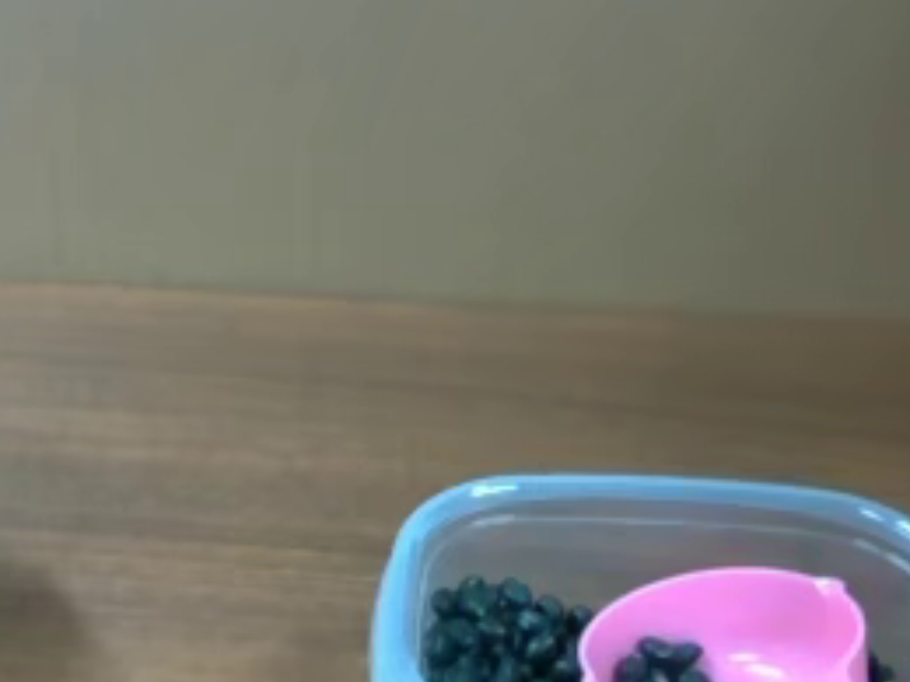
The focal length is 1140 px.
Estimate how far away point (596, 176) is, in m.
0.608
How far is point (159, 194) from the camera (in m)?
0.619
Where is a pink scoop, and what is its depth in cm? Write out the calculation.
Location: (775, 620)
Edge pixels: (578, 657), (865, 666)
Size in the image = √((865 − 578)² + (666 − 657)²) = 287 px
Real size ≈ 7.4 cm
Depth = focal length × real size / size in the image = 1140 × 7.4 / 287 = 29.4 cm
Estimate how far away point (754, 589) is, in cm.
32.5
